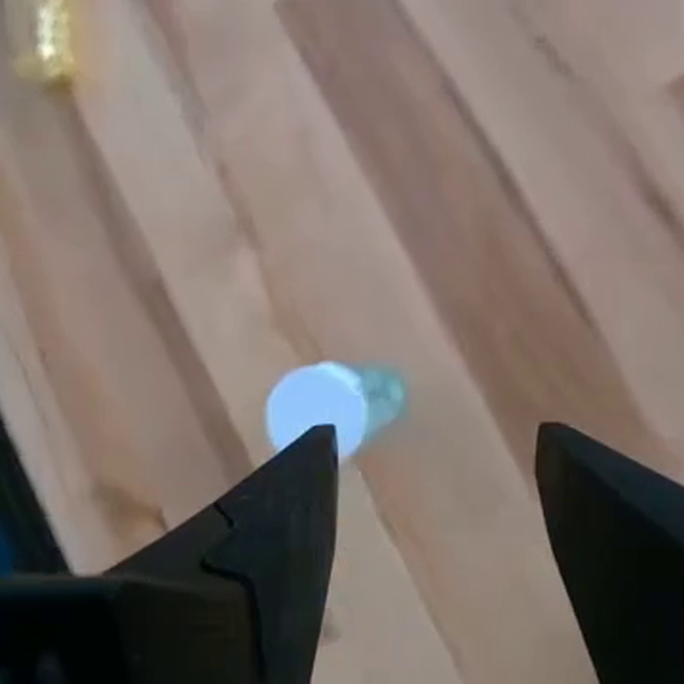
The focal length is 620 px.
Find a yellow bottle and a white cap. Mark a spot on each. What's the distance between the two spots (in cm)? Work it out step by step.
Yellow bottle: at (54, 50), depth ≈ 24.3 cm
White cap: at (314, 398), depth ≈ 16.3 cm
Offset in the image plane ≈ 17.3 cm
Depth offset = 24.3 - 16.3 = 8.0 cm
Distance = sqrt(offset in the image plane^2 + depth offset^2) = sqrt(17.3^2 + 8.0^2) = 19.1 cm
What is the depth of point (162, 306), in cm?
24.2
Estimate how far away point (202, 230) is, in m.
0.237
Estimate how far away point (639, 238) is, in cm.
19.8
